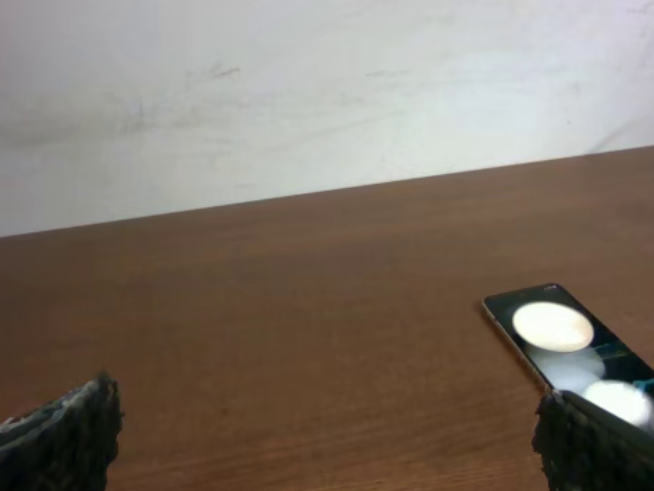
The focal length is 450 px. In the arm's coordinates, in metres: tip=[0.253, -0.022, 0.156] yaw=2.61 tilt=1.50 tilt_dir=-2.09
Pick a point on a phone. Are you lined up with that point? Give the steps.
Phone: at (582, 362)
Spot straight below the gripper: below the picture
Error right in the picture ≈ 0.150 m
Error up in the picture ≈ 0.163 m
Picture right, in the arm's axes = (cos(yaw), sin(yaw)) = (cos(2.61), sin(2.61)) = (-0.862, 0.507)
Picture up, in the arm's axes = (-sin(yaw), cos(yaw)) = (-0.507, -0.862)
Move = error right × picture right + error up × picture up = 0.150 × (-0.862, 0.507) + 0.163 × (-0.507, -0.862) = (-0.212, -0.064) m
Target = tip + move = (0.253, -0.022) + (-0.212, -0.064) = (0.041, -0.086) m
Distance to move = √((-0.212)² + (-0.064)²) = 0.221 m
Lined up (within 0.02 m)? 0.221 ≥ 0.02, so no
